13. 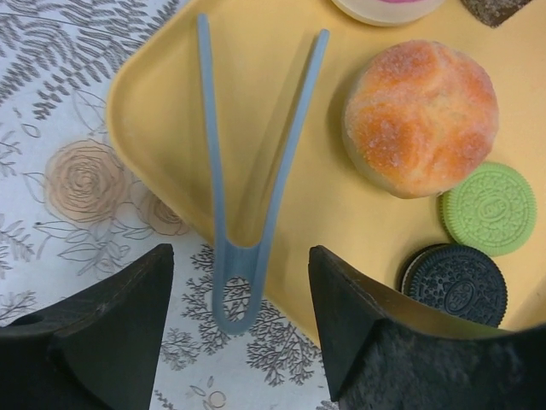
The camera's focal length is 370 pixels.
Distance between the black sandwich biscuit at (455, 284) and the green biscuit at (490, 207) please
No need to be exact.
4 cm.
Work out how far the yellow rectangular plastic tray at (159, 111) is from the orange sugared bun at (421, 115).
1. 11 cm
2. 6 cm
1
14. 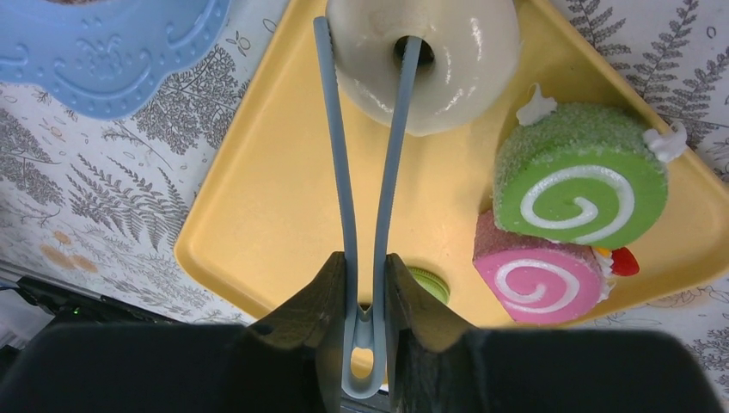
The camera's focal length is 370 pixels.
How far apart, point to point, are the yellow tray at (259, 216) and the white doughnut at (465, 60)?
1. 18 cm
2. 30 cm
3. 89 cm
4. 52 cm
1
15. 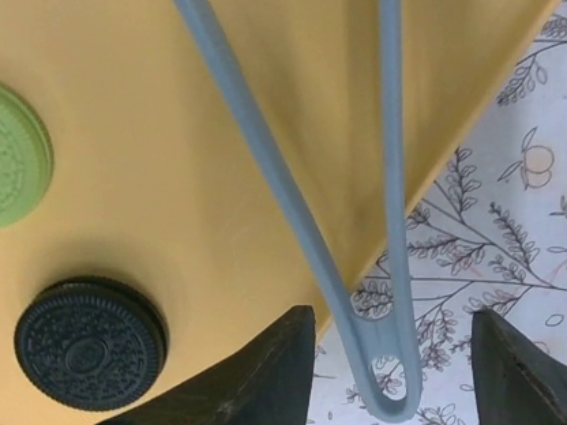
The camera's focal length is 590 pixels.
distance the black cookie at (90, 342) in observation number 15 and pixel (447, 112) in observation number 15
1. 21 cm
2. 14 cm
2
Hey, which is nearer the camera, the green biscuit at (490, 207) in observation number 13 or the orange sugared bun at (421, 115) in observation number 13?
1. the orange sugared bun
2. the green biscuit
1
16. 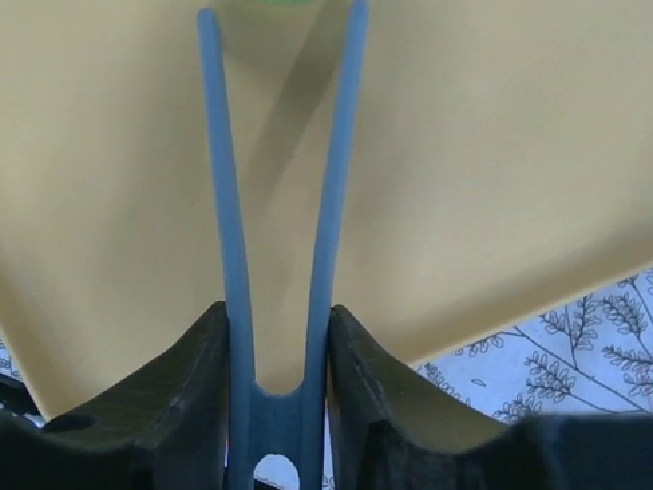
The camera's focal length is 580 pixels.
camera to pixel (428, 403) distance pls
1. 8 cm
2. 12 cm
1
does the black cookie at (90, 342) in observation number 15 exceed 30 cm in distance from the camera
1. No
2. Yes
1
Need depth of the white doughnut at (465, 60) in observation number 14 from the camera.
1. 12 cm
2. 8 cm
1
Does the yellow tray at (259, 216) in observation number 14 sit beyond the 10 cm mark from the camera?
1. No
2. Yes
2
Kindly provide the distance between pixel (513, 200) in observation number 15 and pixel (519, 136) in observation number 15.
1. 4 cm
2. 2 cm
2
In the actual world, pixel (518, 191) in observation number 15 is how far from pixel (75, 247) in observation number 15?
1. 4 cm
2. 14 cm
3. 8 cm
2
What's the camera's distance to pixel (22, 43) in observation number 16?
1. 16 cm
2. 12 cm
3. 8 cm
1
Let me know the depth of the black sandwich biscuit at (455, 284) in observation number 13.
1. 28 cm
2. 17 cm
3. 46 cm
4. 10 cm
2
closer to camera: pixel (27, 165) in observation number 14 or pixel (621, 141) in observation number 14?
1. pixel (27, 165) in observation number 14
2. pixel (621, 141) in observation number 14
2
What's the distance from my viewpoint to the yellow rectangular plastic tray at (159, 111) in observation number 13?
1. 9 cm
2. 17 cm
2
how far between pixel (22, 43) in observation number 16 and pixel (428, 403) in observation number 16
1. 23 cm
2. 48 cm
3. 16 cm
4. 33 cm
3
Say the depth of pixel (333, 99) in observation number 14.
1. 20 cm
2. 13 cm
2
